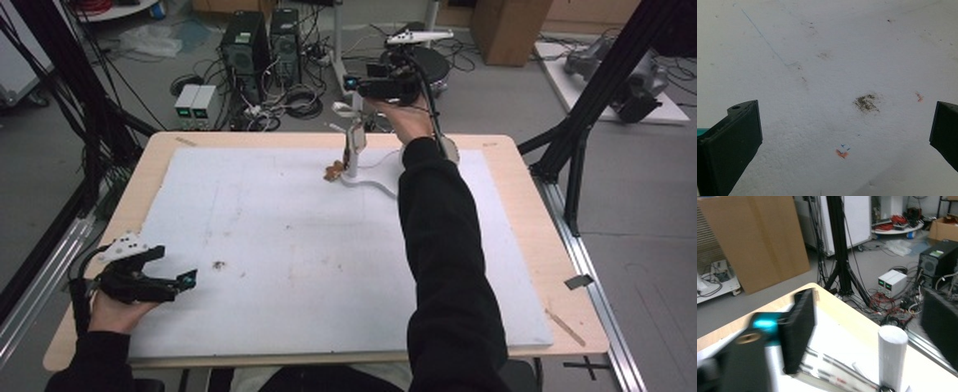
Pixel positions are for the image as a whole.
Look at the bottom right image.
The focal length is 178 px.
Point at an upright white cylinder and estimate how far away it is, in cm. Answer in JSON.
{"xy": [891, 359], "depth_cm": 11.6}
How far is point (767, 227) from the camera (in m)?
1.629
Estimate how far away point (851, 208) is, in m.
2.133
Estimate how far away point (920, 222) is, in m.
2.875
